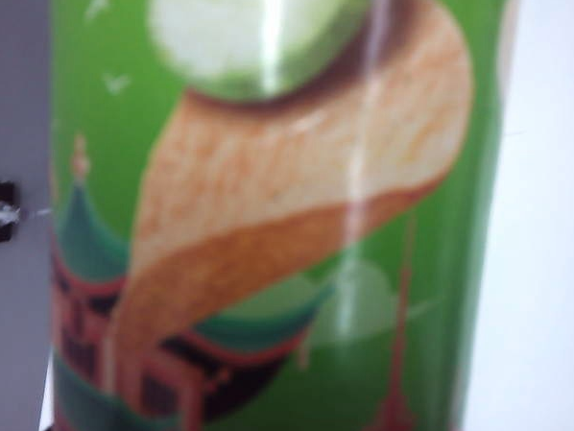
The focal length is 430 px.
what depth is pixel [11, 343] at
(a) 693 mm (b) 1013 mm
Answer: (a)
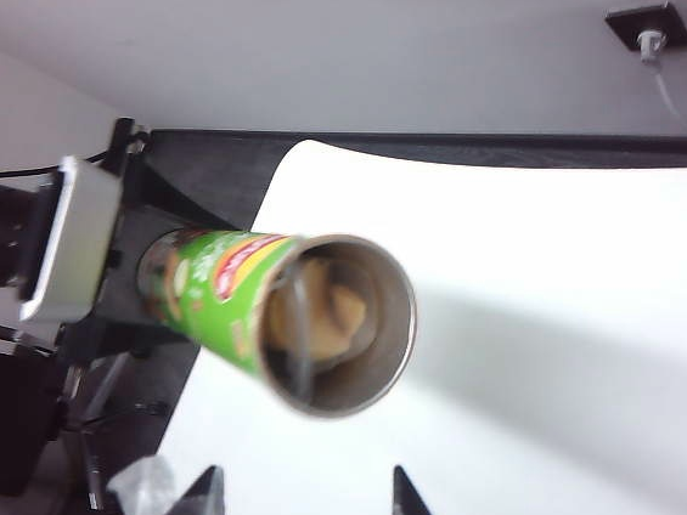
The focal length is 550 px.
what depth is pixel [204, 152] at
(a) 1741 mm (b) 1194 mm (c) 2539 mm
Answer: (c)
